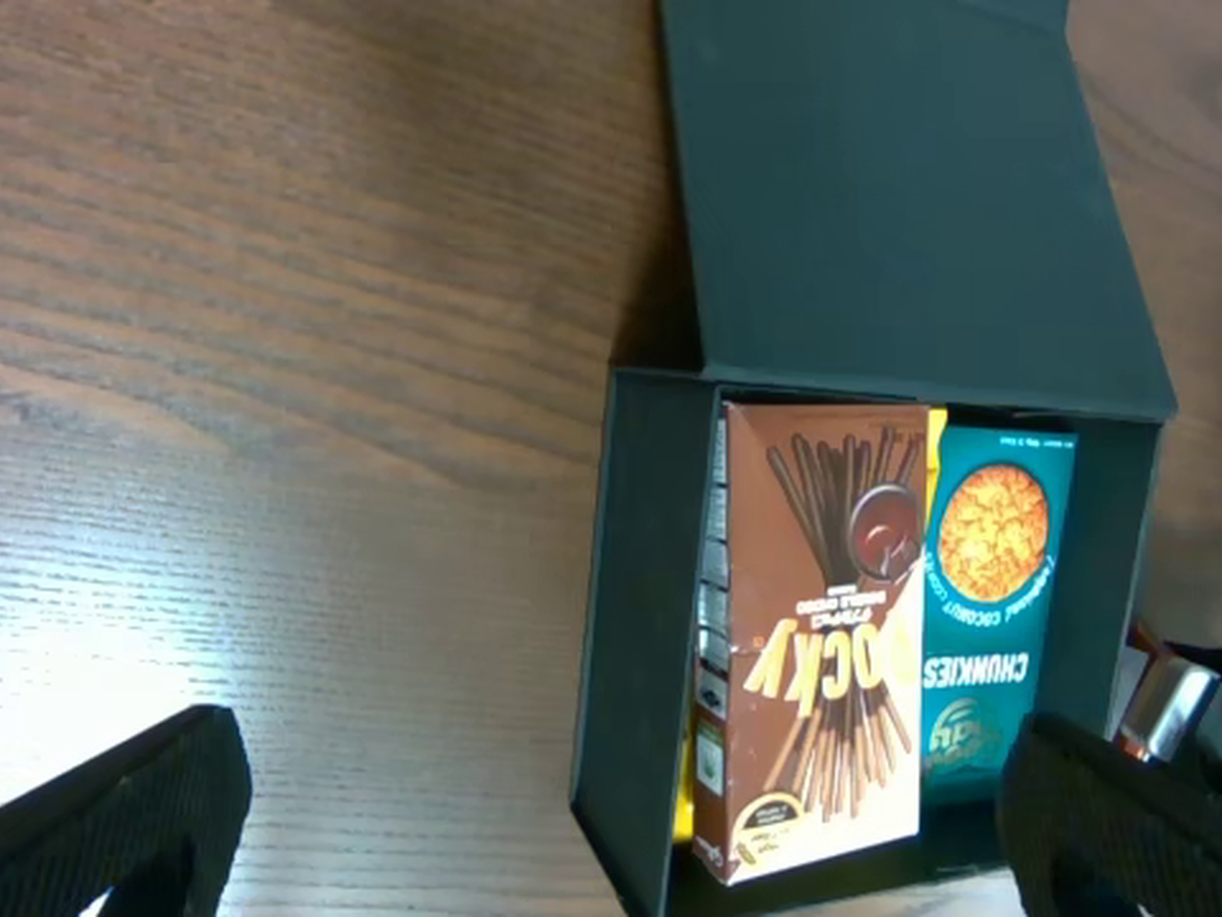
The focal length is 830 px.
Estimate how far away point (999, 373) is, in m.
0.280
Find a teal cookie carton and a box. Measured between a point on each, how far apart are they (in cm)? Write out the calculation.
Teal cookie carton: at (1004, 467), depth ≈ 33.3 cm
Box: at (920, 278), depth ≈ 28.0 cm
Offset across the image ≈ 8.4 cm
Depth offset = 33.3 - 28.0 = 5.3 cm
Distance = sqrt(offset across the image^2 + depth offset^2) = sqrt(8.4^2 + 5.3^2) = 9.9 cm
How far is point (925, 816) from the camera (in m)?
0.337
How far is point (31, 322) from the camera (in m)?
0.247
